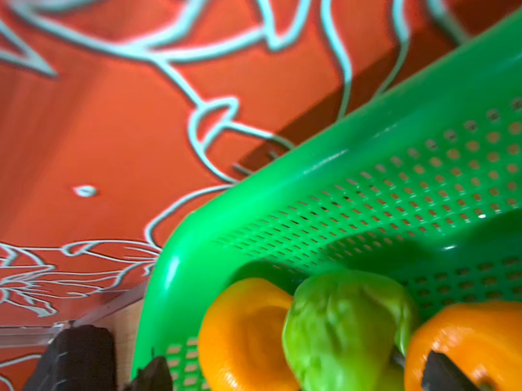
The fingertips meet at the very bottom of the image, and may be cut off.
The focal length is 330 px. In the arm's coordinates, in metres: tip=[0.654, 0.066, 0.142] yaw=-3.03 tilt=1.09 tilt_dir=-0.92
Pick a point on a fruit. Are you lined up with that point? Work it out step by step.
Fruit: at (247, 372)
Spot straight below the gripper: (410, 365)
Offset right in the picture ≈ -0.090 m
Offset up in the picture ≈ -0.007 m
Picture right, in the arm's axes = (cos(yaw), sin(yaw)) = (cos(-3.03), sin(-3.03)) = (-0.994, -0.111)
Picture up, in the arm's axes = (-sin(yaw), cos(yaw)) = (0.111, -0.994)
Move = offset right * picture right + offset up * picture up = -0.090 * (-0.994, -0.111) + (-0.007) * (0.111, -0.994) = (0.089, 0.017) m
New position = tip + move = (0.654, 0.066) + (0.089, 0.017) = (0.743, 0.083) m
Distance to move = sqrt(0.089^2 + 0.017^2) = 0.091 m
Lined up (within 0.02 m)? 0.091 >= 0.02, so no
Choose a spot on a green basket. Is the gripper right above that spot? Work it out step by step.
Green basket: at (506, 182)
Spot straight below the gripper: (410, 365)
Offset right in the picture ≈ 0.045 m
Offset up in the picture ≈ 0.070 m
Picture right, in the arm's axes = (cos(yaw), sin(yaw)) = (cos(-3.03), sin(-3.03)) = (-0.994, -0.111)
Picture up, in the arm's axes = (-sin(yaw), cos(yaw)) = (0.111, -0.994)
Move = offset right * picture right + offset up * picture up = 0.045 * (-0.994, -0.111) + 0.070 * (0.111, -0.994) = (-0.037, -0.075) m
New position = tip + move = (0.654, 0.066) + (-0.037, -0.075) = (0.617, -0.009) m
Distance to move = sqrt((-0.037)^2 + (-0.075)^2) = 0.084 m
Lined up (within 0.02 m)? 0.084 >= 0.02, so no
